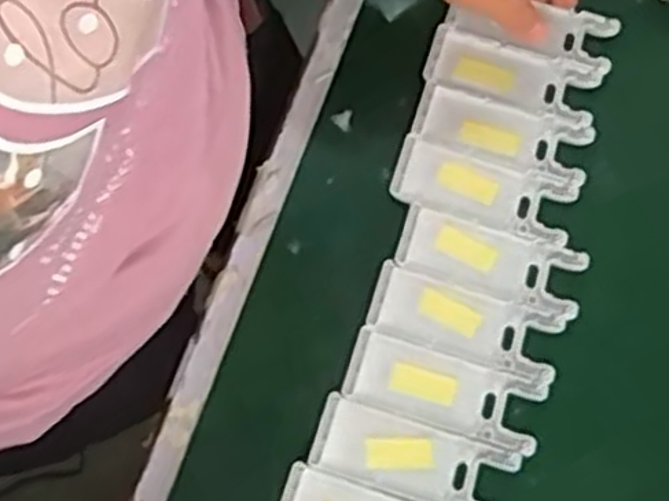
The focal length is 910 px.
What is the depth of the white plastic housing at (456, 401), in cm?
49.2
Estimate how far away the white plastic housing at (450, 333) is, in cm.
50.4
